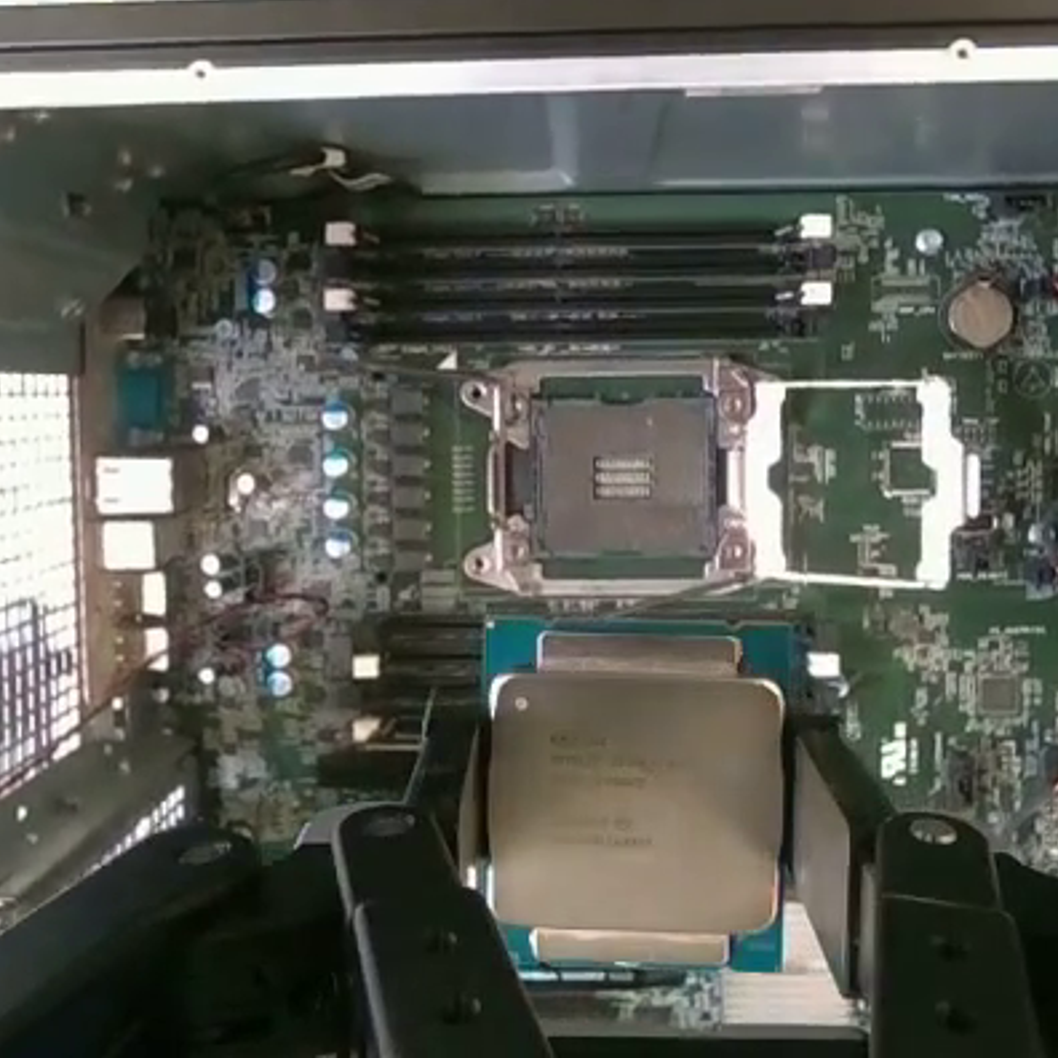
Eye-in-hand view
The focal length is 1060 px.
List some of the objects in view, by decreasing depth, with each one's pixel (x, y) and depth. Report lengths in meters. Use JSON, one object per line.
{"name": "black RAM slot", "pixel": [354, 768], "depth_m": 0.342}
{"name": "metal CPU socket", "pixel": [607, 476], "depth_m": 0.340}
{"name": "black RAM slot", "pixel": [436, 642], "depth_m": 0.339}
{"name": "black RAM slot", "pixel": [589, 260], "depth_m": 0.338}
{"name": "black RAM slot", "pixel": [618, 273], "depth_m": 0.338}
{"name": "black RAM slot", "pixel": [736, 324], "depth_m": 0.337}
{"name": "black RAM slot", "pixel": [407, 671], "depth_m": 0.337}
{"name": "black RAM slot", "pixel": [399, 701], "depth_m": 0.336}
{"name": "black RAM slot", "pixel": [671, 297], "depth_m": 0.335}
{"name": "black RAM slot", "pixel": [728, 236], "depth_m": 0.334}
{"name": "metal CPU socket", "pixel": [618, 802], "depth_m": 0.156}

